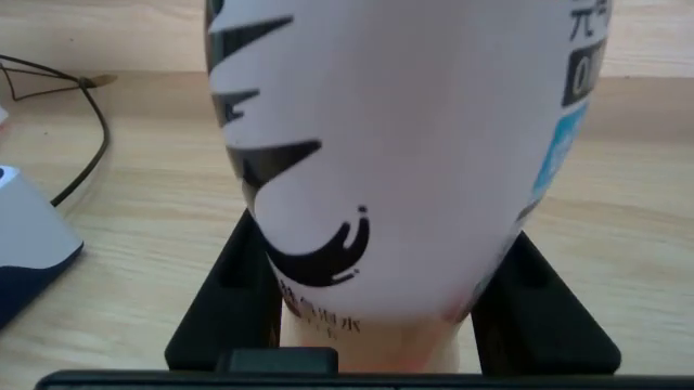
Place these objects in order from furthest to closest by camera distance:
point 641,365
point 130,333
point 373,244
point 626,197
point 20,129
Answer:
point 20,129, point 626,197, point 130,333, point 641,365, point 373,244

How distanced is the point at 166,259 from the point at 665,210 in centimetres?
31.4

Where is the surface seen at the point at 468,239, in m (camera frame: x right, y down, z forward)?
(0.022, 0.008, 0.066)

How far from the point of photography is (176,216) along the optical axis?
256 millimetres

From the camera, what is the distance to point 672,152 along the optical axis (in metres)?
0.26

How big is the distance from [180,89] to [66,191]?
0.20 metres

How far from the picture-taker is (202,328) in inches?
2.81

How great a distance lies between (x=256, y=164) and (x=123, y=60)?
0.56m

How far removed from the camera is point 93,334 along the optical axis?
0.625ft

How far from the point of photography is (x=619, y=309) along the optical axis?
17.8cm

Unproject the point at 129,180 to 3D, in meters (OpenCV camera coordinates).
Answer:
(-0.181, -0.012, 0.299)

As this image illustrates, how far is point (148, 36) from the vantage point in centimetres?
46.8

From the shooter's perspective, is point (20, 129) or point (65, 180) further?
point (20, 129)

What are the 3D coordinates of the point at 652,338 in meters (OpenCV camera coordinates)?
(0.142, 0.067, 0.166)

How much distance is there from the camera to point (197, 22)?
43.9 centimetres

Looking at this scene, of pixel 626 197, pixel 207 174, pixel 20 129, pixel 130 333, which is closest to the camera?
pixel 130 333

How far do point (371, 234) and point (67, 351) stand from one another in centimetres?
20.4

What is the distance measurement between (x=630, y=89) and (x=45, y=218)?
0.48 meters

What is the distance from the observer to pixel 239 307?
76 mm

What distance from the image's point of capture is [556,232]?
217 mm

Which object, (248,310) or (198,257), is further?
(198,257)

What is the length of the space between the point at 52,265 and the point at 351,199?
0.784 feet

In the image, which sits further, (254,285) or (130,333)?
(130,333)
